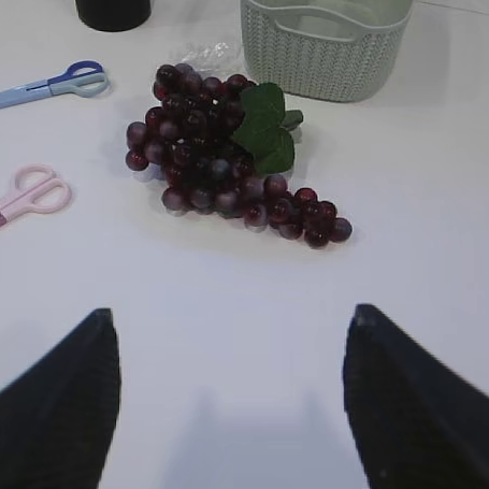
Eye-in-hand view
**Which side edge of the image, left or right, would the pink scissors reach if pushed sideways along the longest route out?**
right

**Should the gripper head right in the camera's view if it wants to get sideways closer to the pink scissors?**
no

